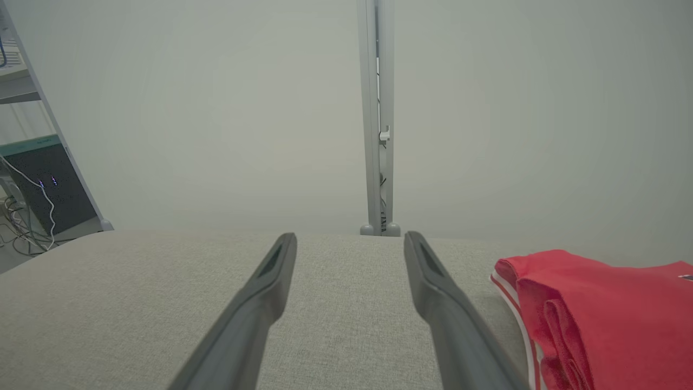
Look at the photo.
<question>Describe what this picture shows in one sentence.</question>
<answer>A robot gripper's two grey fingers reach over a pale grey surface with a folded red cloth item at the right, in front of a plain light wall or partition.</answer>
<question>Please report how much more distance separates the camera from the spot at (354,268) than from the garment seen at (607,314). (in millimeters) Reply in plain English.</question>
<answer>186 mm more distance.</answer>
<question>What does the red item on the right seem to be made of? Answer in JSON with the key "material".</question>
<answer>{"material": "fabric"}</answer>
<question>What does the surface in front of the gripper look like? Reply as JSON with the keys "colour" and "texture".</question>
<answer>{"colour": "light grey", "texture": "finely speckled, like fabric"}</answer>
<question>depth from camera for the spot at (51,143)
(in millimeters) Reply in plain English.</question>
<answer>It's about 1271 mm away.</answer>
